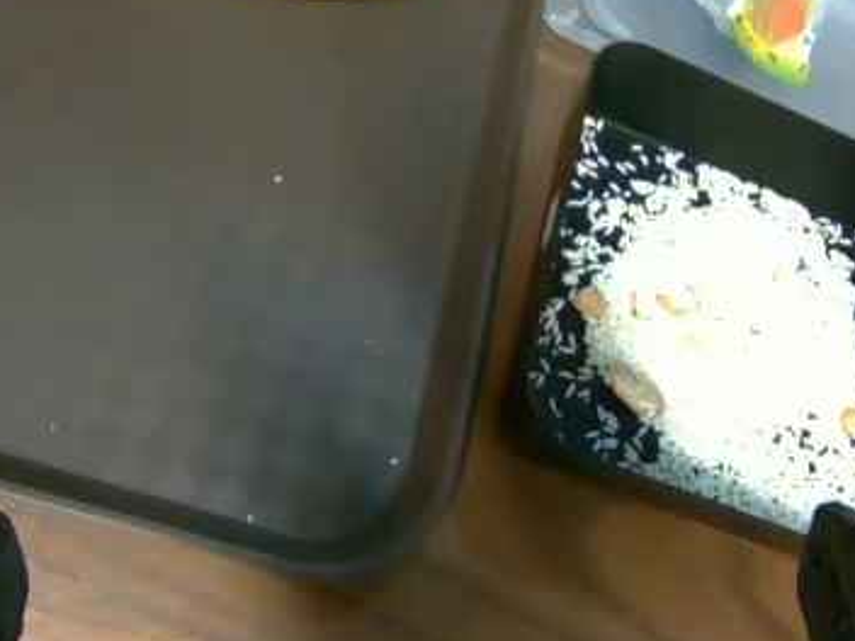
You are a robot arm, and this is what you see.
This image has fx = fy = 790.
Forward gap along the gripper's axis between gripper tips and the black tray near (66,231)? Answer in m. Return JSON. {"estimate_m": 0.188}
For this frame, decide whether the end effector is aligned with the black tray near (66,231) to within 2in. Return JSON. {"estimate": false}
